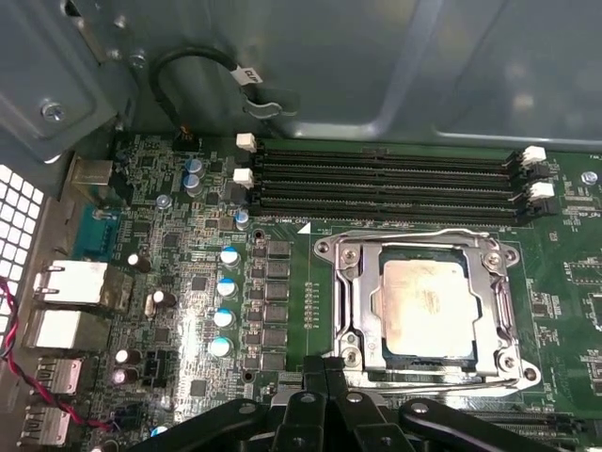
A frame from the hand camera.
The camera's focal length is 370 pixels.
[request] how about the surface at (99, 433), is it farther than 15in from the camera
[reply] No
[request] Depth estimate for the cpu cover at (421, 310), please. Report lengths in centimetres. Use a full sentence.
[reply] The range from the camera to the cpu cover at (421, 310) is 17cm.
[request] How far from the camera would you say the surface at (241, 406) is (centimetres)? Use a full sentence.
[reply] The surface at (241, 406) sits 11cm from the camera.
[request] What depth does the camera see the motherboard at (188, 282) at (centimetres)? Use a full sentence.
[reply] The estimated depth of the motherboard at (188, 282) from the camera is 18cm.
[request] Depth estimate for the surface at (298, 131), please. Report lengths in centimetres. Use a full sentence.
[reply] In camera coordinates, the surface at (298, 131) has a depth of 21cm.
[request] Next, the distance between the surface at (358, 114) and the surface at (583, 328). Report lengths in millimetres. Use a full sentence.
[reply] The Euclidean distance from the surface at (358, 114) to the surface at (583, 328) measures 150mm.
